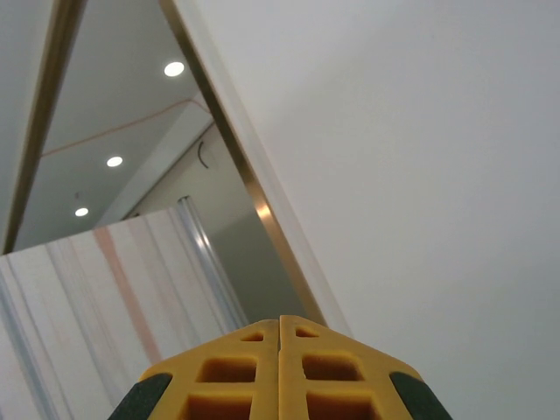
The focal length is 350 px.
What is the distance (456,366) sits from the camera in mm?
672

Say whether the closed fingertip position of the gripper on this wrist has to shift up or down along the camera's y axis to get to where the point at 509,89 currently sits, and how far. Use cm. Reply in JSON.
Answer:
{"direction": "up", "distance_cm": 20.8}

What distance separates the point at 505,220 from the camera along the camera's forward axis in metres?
0.55

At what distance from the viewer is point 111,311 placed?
81.6 cm

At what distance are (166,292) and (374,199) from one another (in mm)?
590

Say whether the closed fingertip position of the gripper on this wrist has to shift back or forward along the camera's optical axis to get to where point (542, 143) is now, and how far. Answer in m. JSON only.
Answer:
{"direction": "forward", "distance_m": 0.400}

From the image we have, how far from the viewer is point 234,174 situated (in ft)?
10.47

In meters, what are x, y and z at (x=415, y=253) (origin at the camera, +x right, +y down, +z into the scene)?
(0.268, 0.089, 0.672)

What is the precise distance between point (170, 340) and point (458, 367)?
66.3 cm

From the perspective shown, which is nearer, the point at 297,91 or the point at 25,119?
the point at 297,91

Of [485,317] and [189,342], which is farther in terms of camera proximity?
[189,342]

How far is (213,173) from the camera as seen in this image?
3.38m

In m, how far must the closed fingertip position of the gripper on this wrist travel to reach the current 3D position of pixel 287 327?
0.01

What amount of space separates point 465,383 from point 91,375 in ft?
2.56

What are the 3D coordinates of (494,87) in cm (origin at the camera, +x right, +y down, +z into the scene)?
(32.7, -18.1, 51.5)

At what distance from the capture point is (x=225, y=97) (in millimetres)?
904

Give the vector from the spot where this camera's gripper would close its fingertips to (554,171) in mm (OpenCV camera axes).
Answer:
(398, -86, 399)

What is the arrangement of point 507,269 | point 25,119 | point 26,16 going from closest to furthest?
point 507,269 < point 26,16 < point 25,119

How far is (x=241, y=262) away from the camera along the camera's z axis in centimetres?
344.8

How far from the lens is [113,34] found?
1877mm

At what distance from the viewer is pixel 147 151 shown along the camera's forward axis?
3.46 metres

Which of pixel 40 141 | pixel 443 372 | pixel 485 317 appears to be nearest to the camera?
pixel 485 317

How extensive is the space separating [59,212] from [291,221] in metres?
3.78

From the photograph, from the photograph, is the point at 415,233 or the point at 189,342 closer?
the point at 415,233

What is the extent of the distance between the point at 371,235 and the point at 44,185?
129.88 inches

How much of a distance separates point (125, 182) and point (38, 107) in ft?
6.27

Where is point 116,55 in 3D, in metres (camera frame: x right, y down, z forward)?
(-0.960, -0.907, 2.037)
